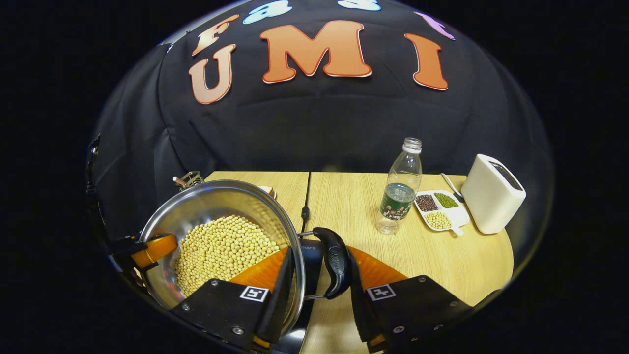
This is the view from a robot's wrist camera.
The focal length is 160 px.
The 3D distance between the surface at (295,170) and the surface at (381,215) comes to 0.463m.
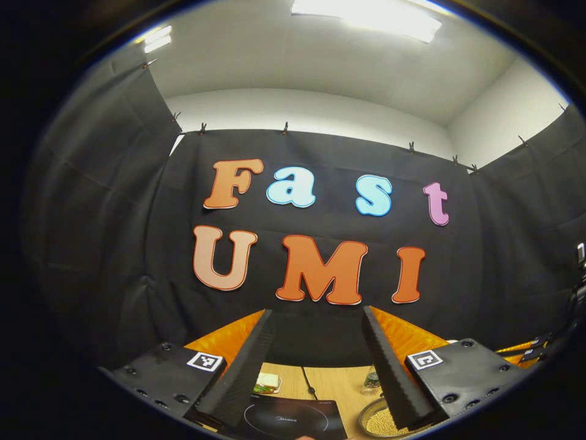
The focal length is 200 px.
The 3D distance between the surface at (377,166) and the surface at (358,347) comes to 0.980m.
